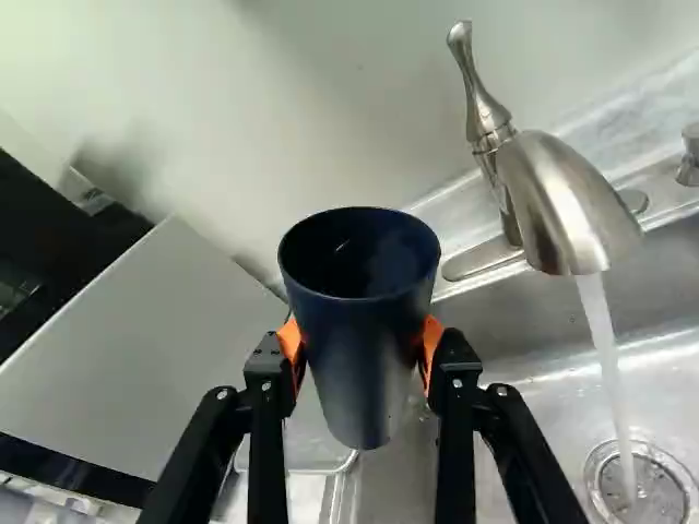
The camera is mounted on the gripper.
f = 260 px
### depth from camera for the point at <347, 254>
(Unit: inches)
6.5 inches

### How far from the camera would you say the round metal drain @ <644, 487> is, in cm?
29.8 centimetres

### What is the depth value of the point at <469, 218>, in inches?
17.6 inches

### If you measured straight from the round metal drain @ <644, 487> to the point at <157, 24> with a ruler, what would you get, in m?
0.860 metres

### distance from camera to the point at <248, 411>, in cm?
11.6 centimetres

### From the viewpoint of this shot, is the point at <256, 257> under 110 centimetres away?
yes

